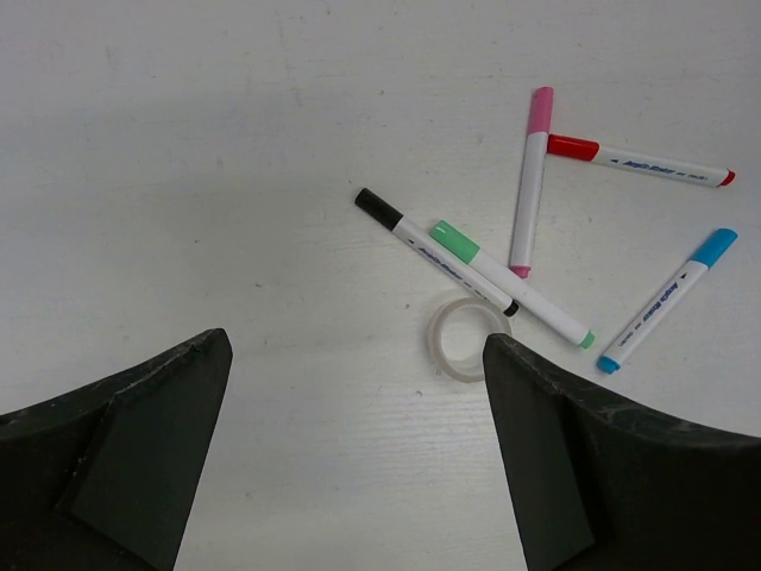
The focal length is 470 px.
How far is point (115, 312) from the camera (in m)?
0.29
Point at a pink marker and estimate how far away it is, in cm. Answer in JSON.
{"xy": [535, 154], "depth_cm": 29.3}
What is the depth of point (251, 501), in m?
0.29
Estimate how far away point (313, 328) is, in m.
0.29
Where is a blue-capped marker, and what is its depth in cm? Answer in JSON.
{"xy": [719, 240], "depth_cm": 29.8}
